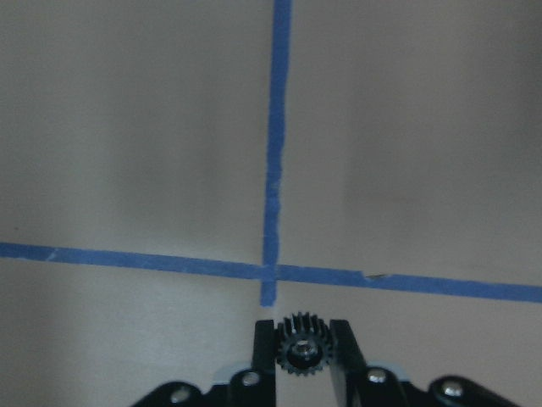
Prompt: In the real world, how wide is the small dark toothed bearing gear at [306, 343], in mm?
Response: approximately 19 millimetres

